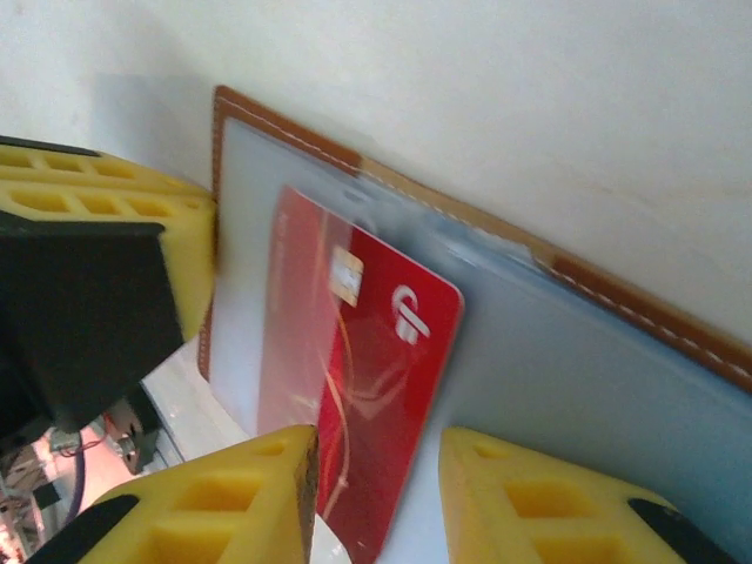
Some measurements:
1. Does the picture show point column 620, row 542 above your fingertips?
no
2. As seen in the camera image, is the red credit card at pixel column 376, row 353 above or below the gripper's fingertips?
above
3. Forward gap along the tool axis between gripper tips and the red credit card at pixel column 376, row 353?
1.8 cm
